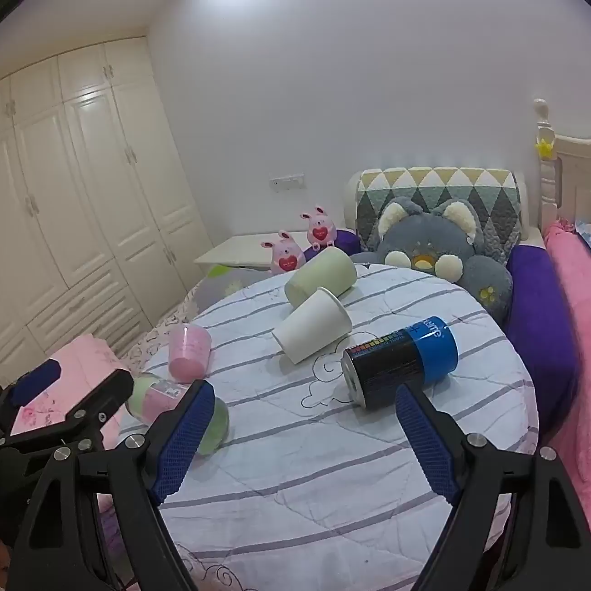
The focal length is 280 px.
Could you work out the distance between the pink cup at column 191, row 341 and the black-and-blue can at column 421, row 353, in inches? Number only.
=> 11.9
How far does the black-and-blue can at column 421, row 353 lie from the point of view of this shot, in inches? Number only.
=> 9.8
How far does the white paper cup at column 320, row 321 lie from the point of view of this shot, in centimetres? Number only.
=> 34.3
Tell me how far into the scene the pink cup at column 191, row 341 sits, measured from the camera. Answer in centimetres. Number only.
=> 37.8
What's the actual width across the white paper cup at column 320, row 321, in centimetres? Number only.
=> 5.9
